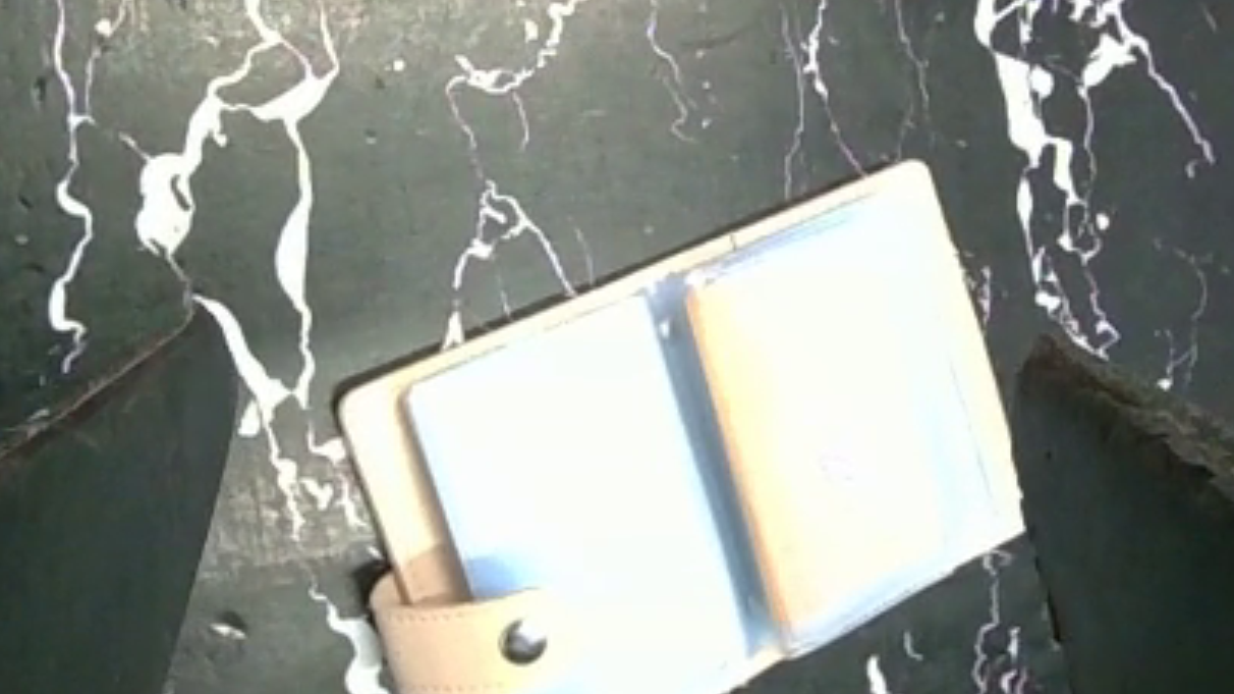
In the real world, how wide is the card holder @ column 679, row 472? 10.2 centimeters
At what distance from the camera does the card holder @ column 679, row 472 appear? 30.8 centimeters
